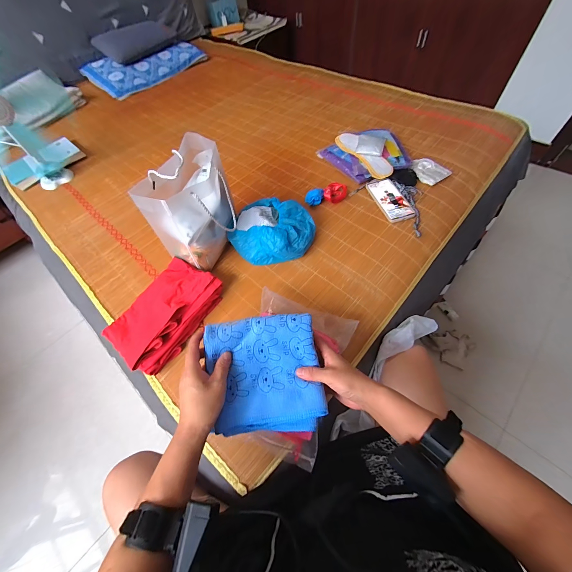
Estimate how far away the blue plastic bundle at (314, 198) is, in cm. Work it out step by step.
Edges: (304, 197), (324, 197)
Real size ≈ 5.8 cm
Size in the image = 324 − 304 = 20 px
Focal length ≈ 260 px
Distance from the camera = focal length × real size ÷ size in the image = 260 × 5.8 ÷ 20 = 75.4 cm
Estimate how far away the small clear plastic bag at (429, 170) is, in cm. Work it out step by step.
Edges: (412, 161), (444, 179)
Real size ≈ 11.7 cm
Size in the image = √((444 − 412)² + (179 − 161)²) = 37 px
Distance from the camera = focal length × real size ÷ size in the image = 260 × 11.7 ÷ 37 = 82.2 cm
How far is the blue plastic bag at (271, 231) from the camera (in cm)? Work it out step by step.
Edges: (227, 233), (315, 233)
Real size ≈ 22.9 cm
Size in the image = 315 − 227 = 88 px
Distance from the camera = focal length × real size ÷ size in the image = 260 × 22.9 ÷ 88 = 67.7 cm
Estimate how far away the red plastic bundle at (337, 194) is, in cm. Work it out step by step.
Edges: (323, 193), (347, 193)
Real size ≈ 7.5 cm
Size in the image = 347 − 323 = 24 px
Distance from the camera = focal length × real size ÷ size in the image = 260 × 7.5 ÷ 24 = 81.2 cm
